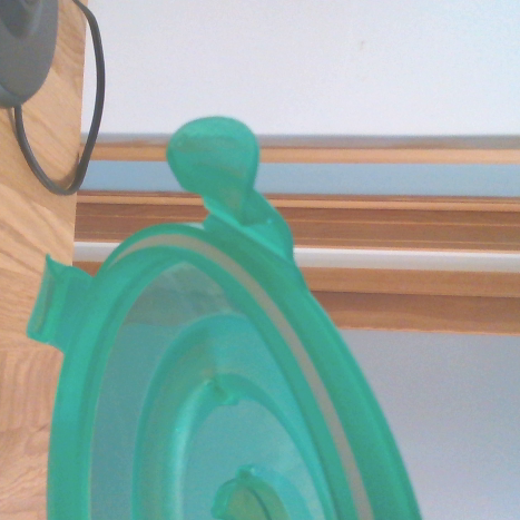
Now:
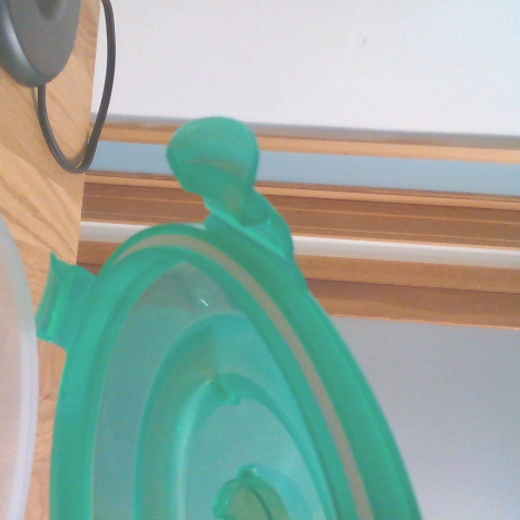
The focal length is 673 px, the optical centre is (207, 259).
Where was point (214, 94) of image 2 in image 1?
[215, 108]
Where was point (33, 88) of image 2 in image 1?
[10, 109]
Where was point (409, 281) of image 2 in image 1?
[435, 289]
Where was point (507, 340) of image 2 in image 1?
out of view
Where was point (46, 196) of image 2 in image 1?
[31, 220]
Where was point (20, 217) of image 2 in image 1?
[1, 243]
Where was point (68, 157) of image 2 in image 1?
[55, 179]
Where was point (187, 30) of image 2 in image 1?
[182, 44]
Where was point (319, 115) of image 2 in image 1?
[325, 123]
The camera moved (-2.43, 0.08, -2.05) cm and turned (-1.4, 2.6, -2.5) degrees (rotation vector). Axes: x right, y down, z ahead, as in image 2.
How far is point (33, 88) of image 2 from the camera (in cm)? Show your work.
Same point in image 1: (10, 109)
Lens distortion: small
Corrected for the turn = (10, 109) rotated by (1.4, -2.6, 2.5) degrees = (-18, 80)
Parallax in x = -18 − 33 = -51 px
Pixels from centre = -18 − 207 = -225 px
Depth = (focal length × move right − pixels from centre × move ahead) / parallax = (673 × (-2.43) − (-225) × (-2.05)) / (-51) = (-1635.39 − 461.25) / (-51) = -2096.64 / (-51) = 41.1 cm
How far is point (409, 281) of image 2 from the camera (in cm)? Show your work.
Same point in image 1: (435, 289)
Lens distortion: small
Corrected for the turn = (435, 289) rotated by (1.4, -2.6, 2.5) degrees = (400, 281)
Parallax in x = 400 − 409 = -9 px, too small to triangulate
Estimated depth ≈ 145.2 cm
